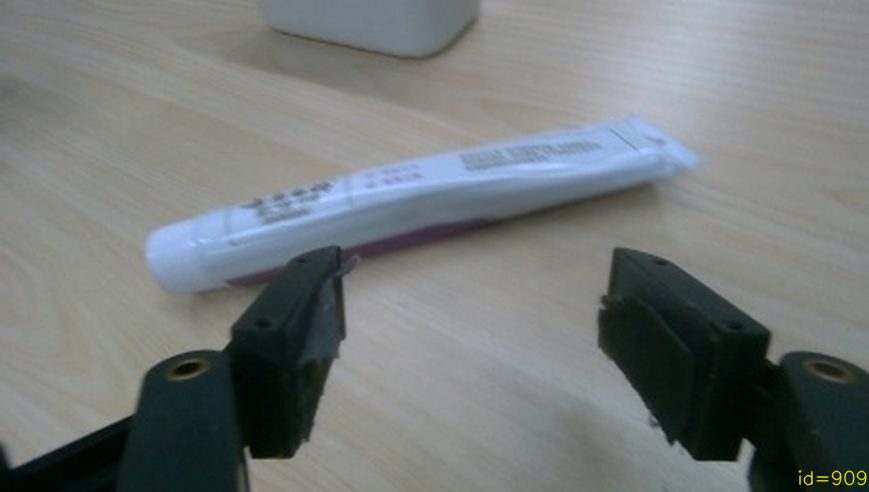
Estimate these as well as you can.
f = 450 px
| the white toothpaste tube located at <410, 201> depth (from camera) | 16 cm |
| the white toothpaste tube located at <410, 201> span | 20 cm |
